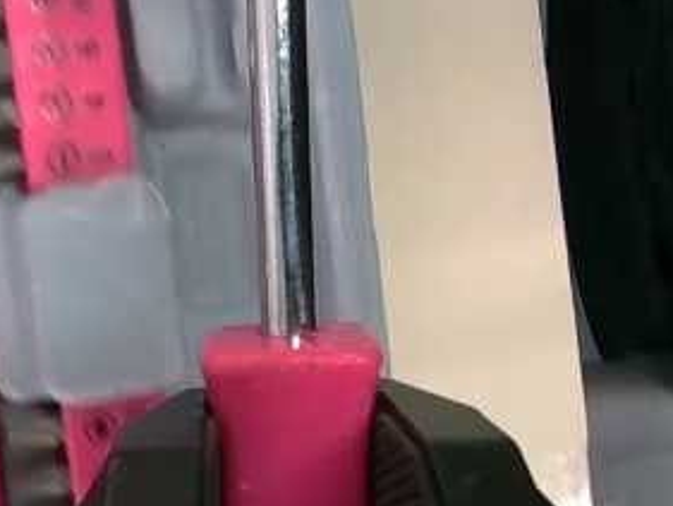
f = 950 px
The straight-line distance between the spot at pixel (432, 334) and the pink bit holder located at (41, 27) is 3.2 inches.
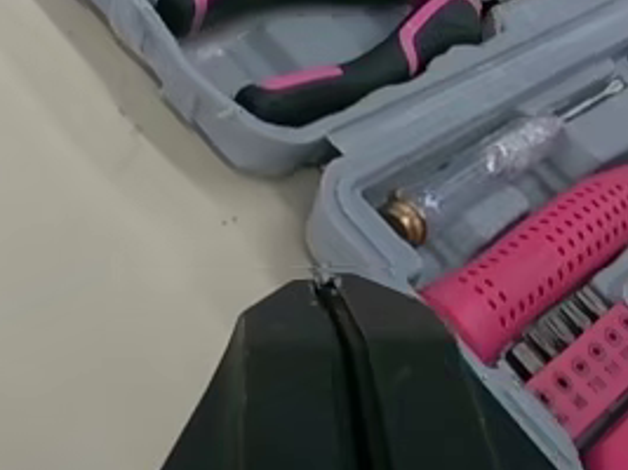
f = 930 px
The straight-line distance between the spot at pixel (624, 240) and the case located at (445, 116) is 2.2 inches.
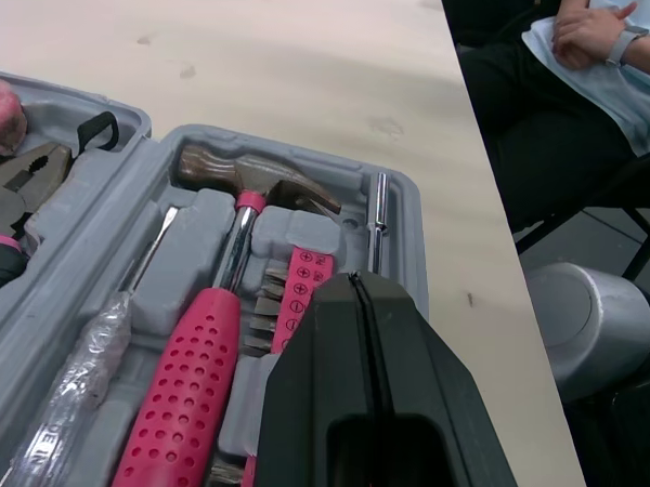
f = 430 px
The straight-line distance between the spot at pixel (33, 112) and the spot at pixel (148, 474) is 6.9 inches.
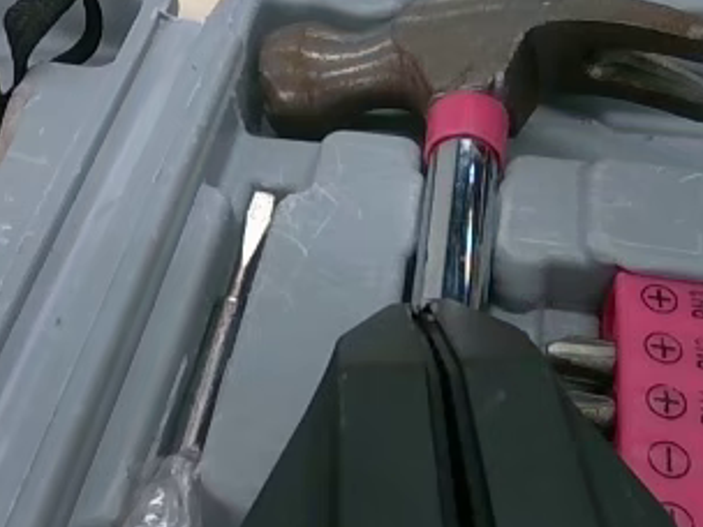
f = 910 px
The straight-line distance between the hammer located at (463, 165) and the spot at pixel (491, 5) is 1.4 inches.
